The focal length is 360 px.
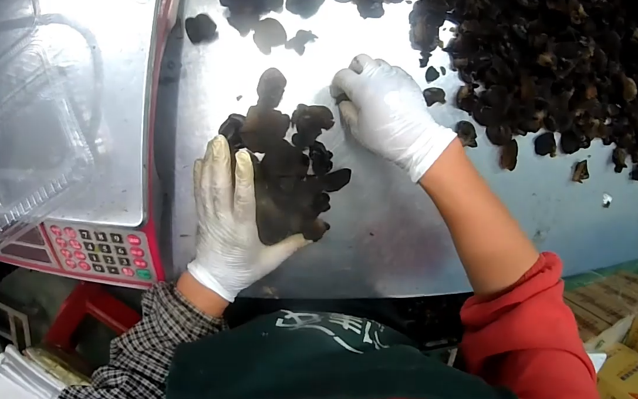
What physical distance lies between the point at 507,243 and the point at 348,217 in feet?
0.586

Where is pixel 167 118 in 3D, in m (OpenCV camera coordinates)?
(-0.163, -0.085, 0.355)

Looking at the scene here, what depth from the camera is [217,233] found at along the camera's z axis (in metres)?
0.334

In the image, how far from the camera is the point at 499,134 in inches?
16.22

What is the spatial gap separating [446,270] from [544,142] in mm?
225

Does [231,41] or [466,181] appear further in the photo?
[231,41]

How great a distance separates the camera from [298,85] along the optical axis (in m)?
0.366

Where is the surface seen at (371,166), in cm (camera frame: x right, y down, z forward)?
(5.8, -3.6, 39.7)

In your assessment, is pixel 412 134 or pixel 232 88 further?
pixel 232 88

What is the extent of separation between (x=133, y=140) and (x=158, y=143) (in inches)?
4.09

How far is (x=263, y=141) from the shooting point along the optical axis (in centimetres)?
36.9

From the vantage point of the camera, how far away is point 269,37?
1.155 feet

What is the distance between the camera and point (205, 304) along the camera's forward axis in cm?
33.3

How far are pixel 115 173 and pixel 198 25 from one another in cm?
17.6

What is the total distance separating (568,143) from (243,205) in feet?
1.481

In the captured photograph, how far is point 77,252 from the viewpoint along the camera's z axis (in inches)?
12.23

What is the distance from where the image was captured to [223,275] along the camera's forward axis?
0.340m

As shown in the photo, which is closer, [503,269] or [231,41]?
[503,269]

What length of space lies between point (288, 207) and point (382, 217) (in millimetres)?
117

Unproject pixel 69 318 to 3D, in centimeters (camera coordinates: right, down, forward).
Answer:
(-79.3, 40.8, 90.9)

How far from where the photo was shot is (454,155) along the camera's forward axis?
0.970ft
